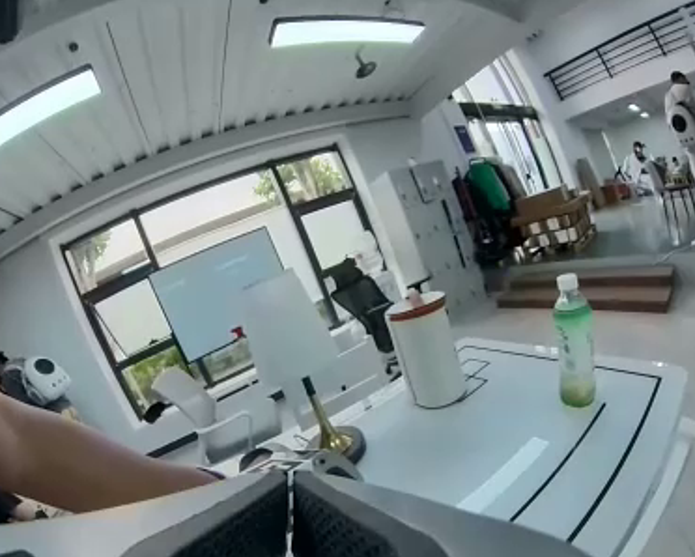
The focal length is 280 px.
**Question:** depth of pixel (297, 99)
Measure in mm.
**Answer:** 2909 mm

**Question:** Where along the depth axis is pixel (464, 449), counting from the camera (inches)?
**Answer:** 16.8 in

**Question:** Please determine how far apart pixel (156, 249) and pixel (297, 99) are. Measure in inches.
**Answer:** 88.2 in

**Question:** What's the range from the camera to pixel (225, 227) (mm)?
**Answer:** 3051 mm

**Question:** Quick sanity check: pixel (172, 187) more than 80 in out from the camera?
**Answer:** yes

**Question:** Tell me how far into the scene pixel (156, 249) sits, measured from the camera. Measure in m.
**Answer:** 2.674 m

